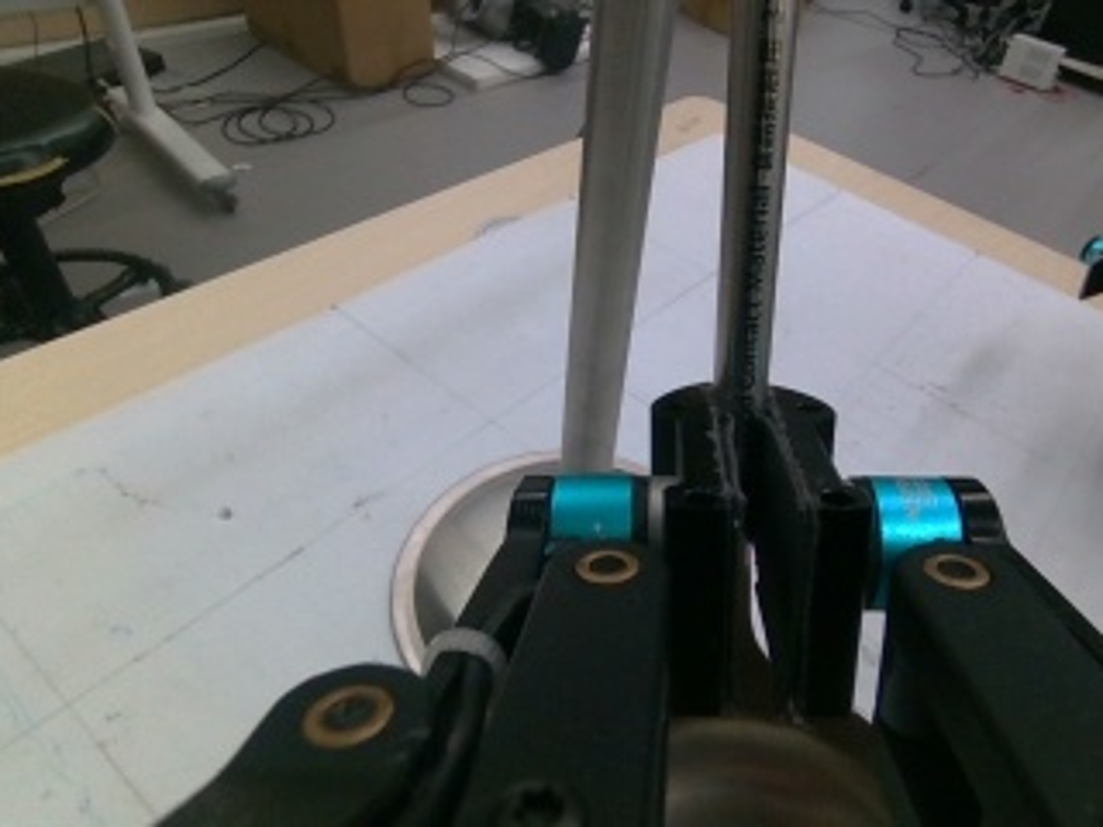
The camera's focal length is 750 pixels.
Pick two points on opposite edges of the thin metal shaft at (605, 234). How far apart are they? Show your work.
Physical span ≈ 1.6 cm
Opposite edges: (580, 231), (642, 239)
Apparent span = √((642 − 580)² + (239 − 231)²) = 63 px
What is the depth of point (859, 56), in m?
3.072
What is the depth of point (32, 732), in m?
0.250
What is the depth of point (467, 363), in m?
0.413
